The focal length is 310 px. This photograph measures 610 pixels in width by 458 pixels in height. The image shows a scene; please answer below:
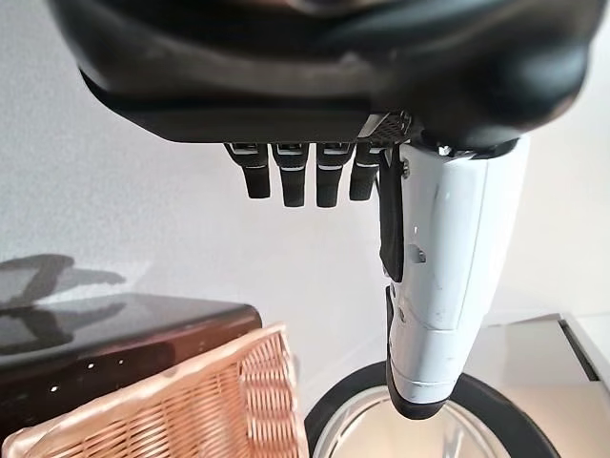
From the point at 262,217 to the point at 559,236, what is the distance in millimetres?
908

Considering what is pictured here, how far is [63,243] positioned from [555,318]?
4.035ft

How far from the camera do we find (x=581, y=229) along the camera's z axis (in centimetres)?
90.2

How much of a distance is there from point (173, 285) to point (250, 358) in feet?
0.754

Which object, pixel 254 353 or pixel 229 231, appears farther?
pixel 229 231

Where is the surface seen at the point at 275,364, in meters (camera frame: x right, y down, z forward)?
(-0.030, 0.113, 0.250)

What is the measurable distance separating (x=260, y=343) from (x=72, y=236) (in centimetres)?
26.8

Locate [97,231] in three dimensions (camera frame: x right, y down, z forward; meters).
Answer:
(-0.264, 0.009, 0.378)

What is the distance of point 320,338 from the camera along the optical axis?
0.643 meters

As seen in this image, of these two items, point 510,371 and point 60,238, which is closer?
point 60,238

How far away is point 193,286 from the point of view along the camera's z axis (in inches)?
17.97

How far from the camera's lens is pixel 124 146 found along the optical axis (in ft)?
1.409

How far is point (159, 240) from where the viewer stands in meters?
0.435

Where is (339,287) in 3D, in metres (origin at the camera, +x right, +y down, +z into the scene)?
(0.063, 0.152, 0.741)

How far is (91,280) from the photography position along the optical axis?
36.0cm

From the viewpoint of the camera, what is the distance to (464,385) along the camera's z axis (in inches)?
14.89

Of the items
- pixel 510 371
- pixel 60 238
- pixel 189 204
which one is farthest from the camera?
pixel 510 371

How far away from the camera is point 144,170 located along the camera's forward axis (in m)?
0.443

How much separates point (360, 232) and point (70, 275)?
0.682 meters

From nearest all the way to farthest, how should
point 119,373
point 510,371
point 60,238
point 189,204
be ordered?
point 119,373 → point 60,238 → point 189,204 → point 510,371

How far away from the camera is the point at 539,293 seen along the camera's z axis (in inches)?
37.87

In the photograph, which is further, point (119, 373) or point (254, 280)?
point (254, 280)

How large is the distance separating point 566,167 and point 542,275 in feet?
1.094
